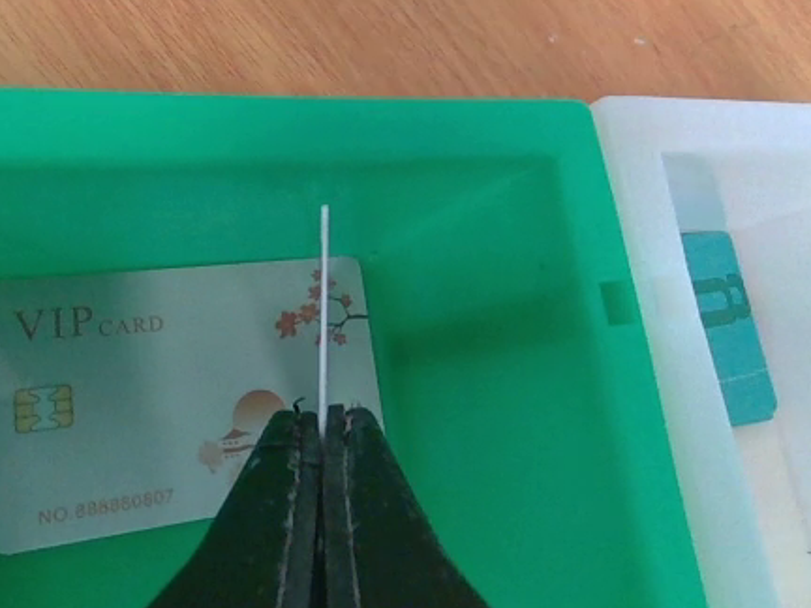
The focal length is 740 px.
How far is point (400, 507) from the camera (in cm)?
6.8
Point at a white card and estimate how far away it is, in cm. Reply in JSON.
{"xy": [137, 383], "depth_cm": 15.9}
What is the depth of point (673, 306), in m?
0.12
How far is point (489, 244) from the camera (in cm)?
13.8
